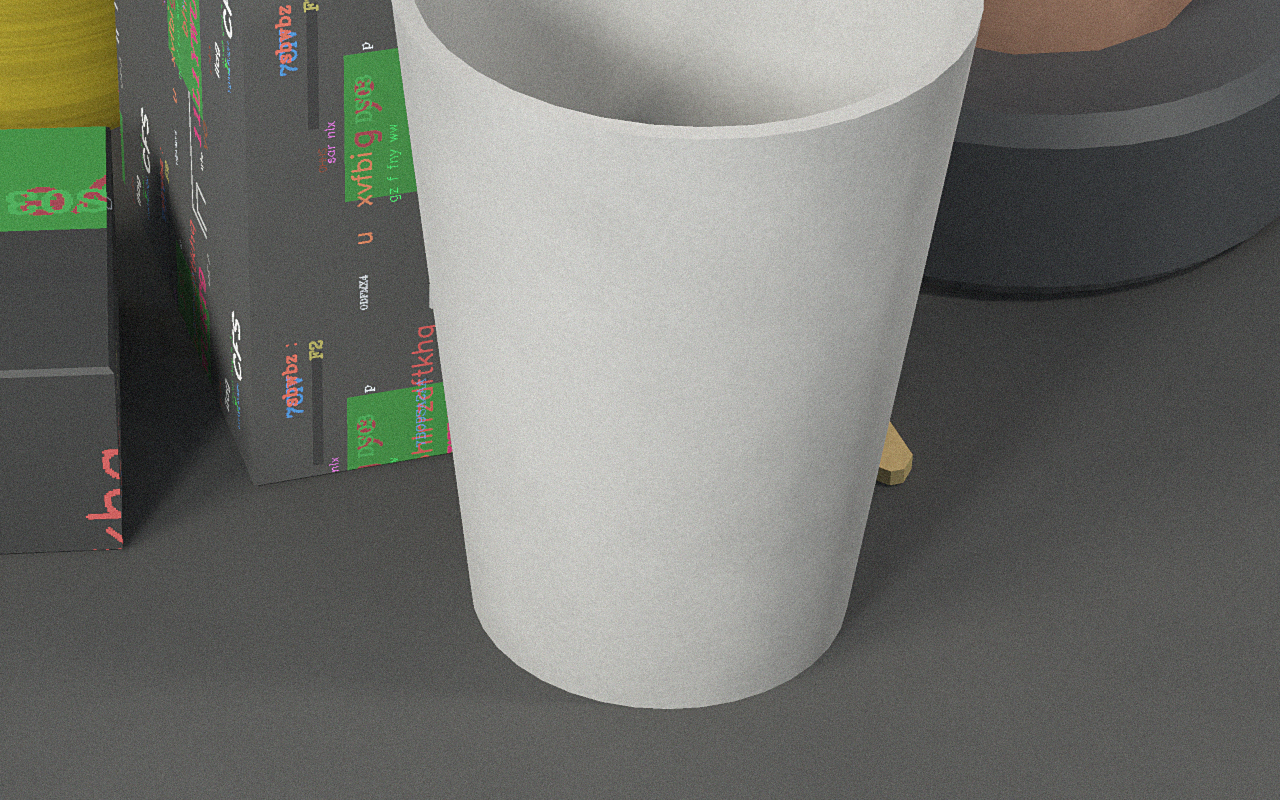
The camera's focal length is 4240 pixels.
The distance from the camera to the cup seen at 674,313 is 56.5 centimeters.
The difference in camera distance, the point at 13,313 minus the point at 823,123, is 8.4 centimeters.
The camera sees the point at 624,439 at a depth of 58.2 centimeters.
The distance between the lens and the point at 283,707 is 61.4 centimeters.
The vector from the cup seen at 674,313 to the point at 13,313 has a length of 11.9 centimeters.
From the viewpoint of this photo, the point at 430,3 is 59.0 centimeters away.
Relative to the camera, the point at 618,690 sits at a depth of 61.5 centimeters.
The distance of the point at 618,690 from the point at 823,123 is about 10.5 centimeters.
